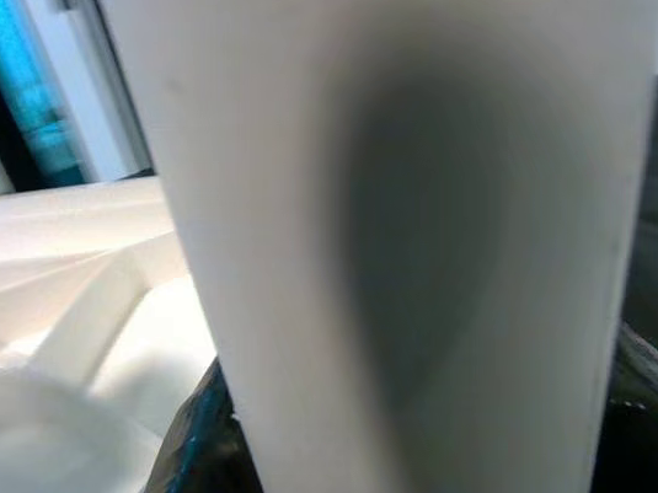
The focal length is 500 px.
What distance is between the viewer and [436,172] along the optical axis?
0.037 metres

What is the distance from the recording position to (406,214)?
0.125 ft

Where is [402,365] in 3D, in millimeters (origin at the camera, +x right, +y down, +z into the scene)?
(6, 10, 43)

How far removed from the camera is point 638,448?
0.060m

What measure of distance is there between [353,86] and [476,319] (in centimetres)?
2.1

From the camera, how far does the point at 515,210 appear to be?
0.127ft

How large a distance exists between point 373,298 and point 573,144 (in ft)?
0.068

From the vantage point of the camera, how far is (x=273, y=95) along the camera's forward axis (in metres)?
0.041

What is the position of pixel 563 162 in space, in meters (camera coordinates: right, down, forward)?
(0.019, -0.007, 0.039)

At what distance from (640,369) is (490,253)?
33 millimetres

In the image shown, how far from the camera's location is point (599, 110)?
1.59 inches

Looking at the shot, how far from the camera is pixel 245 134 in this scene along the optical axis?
0.045m

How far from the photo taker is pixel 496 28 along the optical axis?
3.7 centimetres

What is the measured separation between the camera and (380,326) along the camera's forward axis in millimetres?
41

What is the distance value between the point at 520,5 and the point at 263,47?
21 millimetres

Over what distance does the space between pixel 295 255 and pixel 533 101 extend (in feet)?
0.074

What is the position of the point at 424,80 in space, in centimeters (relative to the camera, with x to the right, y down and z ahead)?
(0.7, -1.2, 3.6)
